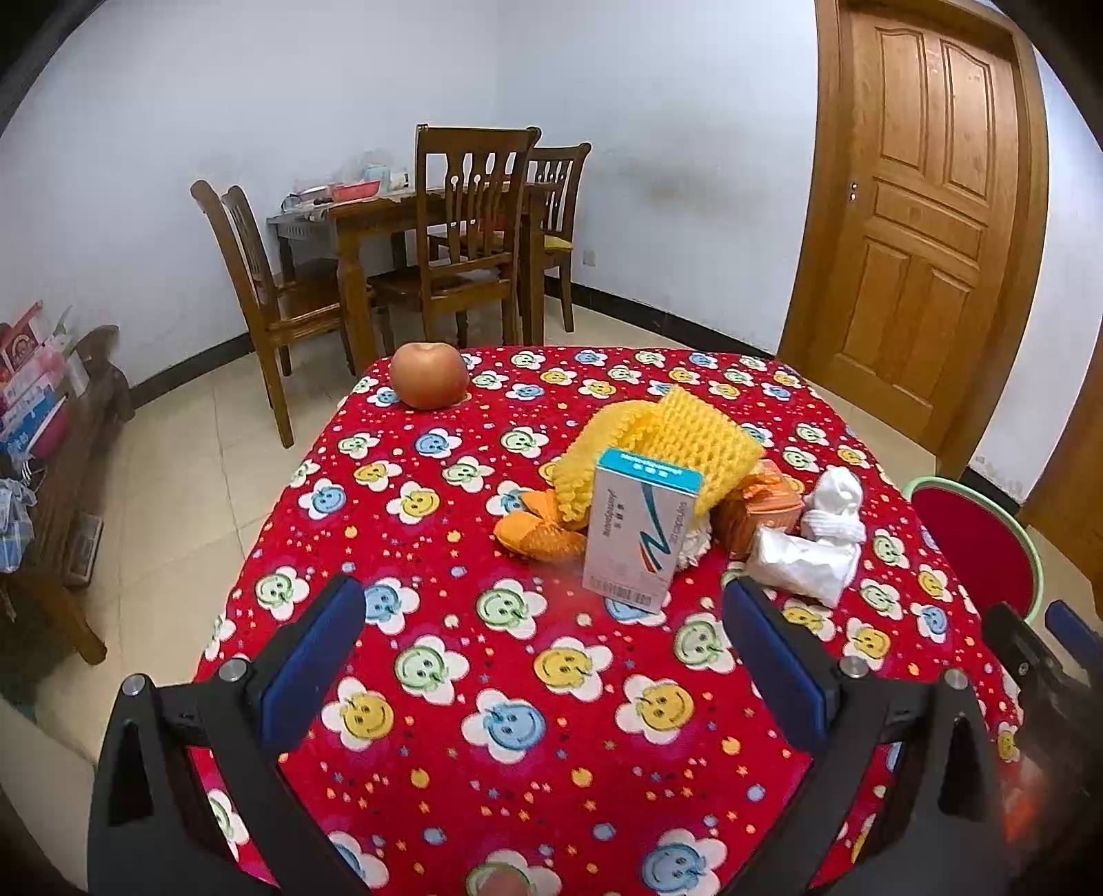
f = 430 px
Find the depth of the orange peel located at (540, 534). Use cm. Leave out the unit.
24.0
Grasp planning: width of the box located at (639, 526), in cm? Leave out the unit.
4.8
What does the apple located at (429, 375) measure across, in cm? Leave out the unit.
7.7
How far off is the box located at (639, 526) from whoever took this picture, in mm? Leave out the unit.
200
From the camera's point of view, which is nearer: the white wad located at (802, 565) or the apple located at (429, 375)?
white wad
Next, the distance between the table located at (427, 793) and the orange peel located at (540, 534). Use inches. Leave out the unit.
6.1
